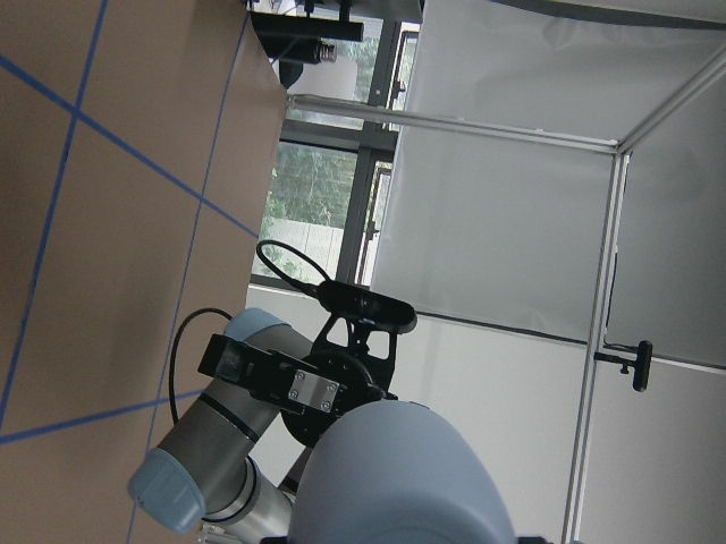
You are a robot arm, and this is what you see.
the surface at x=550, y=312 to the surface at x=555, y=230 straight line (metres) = 0.410
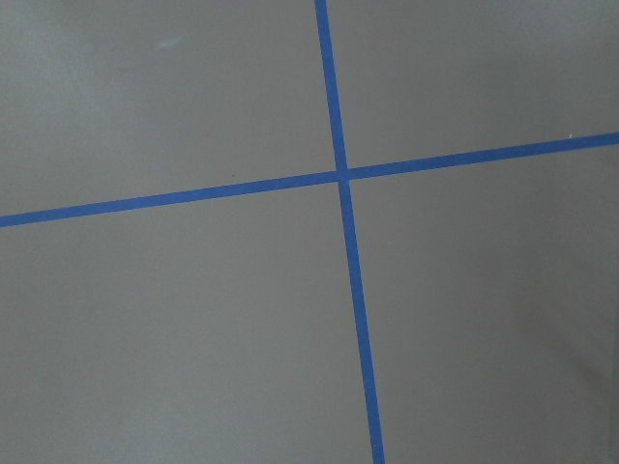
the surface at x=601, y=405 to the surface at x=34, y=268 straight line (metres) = 0.509
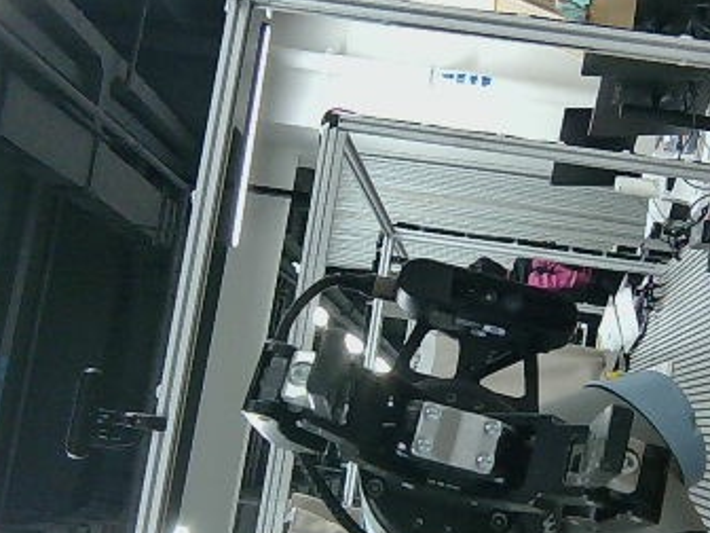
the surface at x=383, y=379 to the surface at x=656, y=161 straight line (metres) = 1.651
